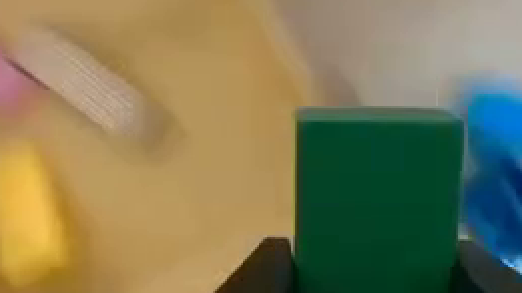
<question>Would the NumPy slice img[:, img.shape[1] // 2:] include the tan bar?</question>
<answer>no</answer>
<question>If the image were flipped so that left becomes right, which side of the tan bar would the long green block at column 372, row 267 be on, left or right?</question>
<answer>left</answer>
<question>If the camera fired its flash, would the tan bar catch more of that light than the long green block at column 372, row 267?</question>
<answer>no</answer>
